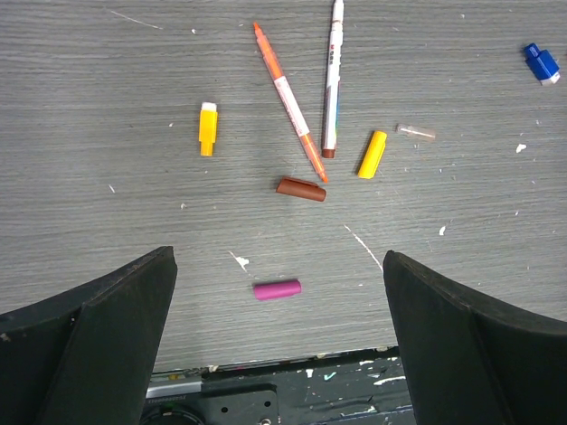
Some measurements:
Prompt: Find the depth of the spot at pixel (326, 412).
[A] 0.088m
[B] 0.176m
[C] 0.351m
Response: C

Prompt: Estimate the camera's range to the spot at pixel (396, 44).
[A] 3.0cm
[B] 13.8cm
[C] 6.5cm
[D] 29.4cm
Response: D

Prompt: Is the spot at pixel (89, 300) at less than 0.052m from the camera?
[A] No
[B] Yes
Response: A

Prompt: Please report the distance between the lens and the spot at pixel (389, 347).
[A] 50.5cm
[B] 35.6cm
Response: B

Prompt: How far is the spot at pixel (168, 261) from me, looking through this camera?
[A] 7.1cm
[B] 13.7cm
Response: B

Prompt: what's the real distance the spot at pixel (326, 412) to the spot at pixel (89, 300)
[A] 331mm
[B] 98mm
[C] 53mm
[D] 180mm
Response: A

